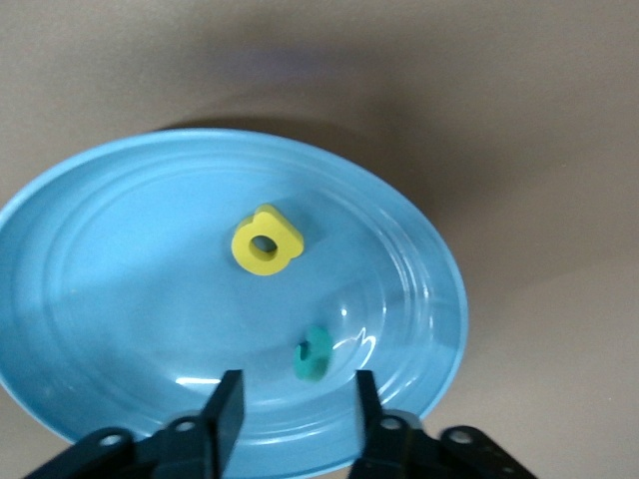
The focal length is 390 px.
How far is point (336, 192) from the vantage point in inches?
5.63

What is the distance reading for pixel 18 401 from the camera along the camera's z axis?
0.546 feet

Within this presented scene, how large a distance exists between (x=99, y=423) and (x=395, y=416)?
0.156 m

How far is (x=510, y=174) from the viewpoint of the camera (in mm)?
161

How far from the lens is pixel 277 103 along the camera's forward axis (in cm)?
14.1

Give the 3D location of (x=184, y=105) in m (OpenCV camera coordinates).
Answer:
(-0.050, -0.050, 0.139)

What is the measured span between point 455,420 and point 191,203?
0.685 feet

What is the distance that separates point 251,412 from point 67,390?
9.0cm

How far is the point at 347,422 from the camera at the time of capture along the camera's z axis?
8.33 inches

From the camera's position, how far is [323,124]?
14.5cm

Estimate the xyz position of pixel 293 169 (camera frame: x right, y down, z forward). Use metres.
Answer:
(-0.010, -0.026, 0.137)

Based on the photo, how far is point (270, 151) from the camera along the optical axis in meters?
0.132

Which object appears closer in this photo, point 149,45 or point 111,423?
point 149,45

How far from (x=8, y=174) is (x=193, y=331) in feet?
0.317

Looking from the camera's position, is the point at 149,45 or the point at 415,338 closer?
the point at 149,45

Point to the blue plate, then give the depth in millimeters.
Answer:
[120, 249], 155 millimeters

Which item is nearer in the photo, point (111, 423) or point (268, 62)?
point (268, 62)

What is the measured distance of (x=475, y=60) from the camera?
138mm
